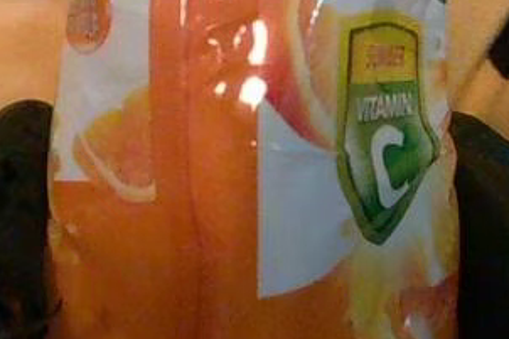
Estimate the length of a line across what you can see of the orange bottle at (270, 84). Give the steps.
Physical size ≈ 4.1 cm
Edge pixels: (59, 84), (445, 84)
Apparent size = 445 - 59 = 386 px
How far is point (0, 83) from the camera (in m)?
0.107
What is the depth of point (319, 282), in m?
0.064
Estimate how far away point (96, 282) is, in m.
0.067
